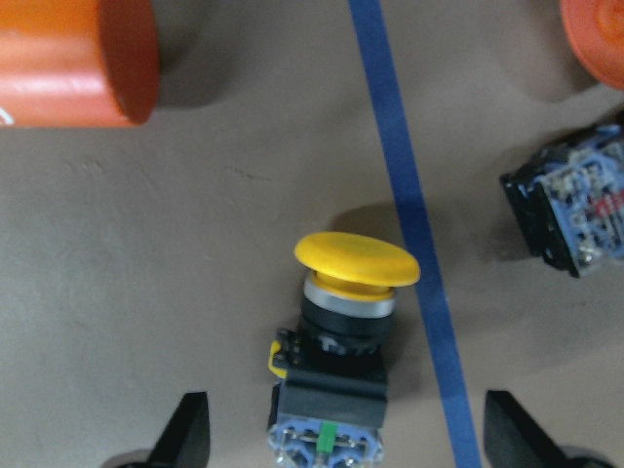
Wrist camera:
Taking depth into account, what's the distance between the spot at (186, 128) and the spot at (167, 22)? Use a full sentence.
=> From the spot at (186, 128) to the spot at (167, 22) it is 3.4 cm.
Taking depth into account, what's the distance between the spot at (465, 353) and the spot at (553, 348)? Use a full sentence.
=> From the spot at (465, 353) to the spot at (553, 348) it is 3.3 cm.
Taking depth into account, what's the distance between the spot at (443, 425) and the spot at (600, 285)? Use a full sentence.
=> From the spot at (443, 425) to the spot at (600, 285) it is 7.8 cm.
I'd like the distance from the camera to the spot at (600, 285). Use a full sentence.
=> As far as I can tell, the spot at (600, 285) is 16.4 cm from the camera.
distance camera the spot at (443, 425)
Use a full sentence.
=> From the viewpoint of this photo, the spot at (443, 425) is 17.2 cm away.
